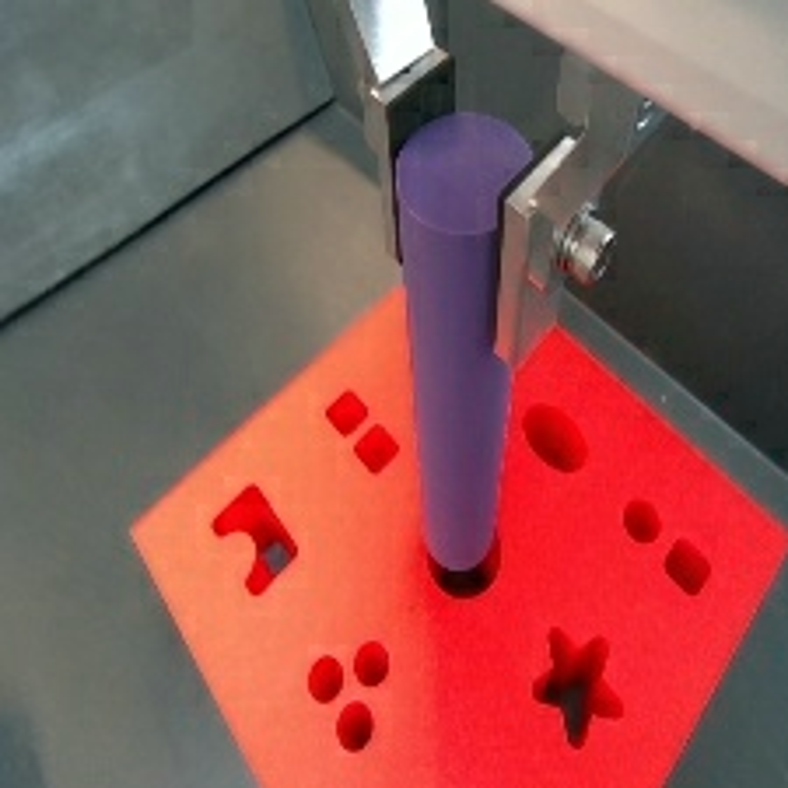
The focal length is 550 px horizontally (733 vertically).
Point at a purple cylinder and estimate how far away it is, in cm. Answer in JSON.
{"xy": [453, 176], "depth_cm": 11.8}
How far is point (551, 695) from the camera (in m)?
0.263
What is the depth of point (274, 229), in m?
0.441
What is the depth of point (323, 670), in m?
0.241
